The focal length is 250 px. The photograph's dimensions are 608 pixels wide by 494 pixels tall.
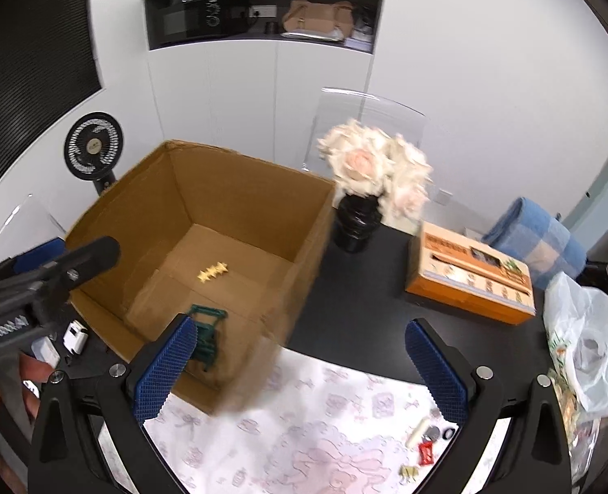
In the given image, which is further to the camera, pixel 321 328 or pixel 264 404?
pixel 321 328

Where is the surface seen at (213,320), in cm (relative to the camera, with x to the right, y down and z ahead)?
(-15.2, 12.4, 38.9)

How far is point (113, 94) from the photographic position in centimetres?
93.0

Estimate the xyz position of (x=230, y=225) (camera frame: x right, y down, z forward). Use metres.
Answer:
(-0.137, -0.041, 0.455)

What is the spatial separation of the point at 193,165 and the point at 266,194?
13.6 centimetres

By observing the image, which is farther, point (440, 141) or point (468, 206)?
point (468, 206)

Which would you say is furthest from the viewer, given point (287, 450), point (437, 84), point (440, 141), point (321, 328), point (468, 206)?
point (468, 206)

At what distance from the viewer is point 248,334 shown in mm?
385

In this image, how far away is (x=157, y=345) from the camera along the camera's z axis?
80 mm

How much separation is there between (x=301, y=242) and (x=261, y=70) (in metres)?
1.05

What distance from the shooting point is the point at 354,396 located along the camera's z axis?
13.79 inches

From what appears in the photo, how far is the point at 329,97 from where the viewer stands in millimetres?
858

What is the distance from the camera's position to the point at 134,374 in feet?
0.20

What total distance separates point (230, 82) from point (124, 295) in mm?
1189

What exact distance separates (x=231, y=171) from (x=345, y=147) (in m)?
0.17

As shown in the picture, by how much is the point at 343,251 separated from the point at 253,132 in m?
1.08

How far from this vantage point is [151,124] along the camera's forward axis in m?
1.36

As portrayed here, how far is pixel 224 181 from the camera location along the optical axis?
366 millimetres

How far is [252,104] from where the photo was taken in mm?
1151

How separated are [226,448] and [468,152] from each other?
4.618ft

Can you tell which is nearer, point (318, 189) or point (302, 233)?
point (318, 189)

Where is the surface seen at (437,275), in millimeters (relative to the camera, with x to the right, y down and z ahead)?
(247, 53, 415)

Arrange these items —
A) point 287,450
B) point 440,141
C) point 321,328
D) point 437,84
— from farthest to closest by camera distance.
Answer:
1. point 440,141
2. point 437,84
3. point 321,328
4. point 287,450
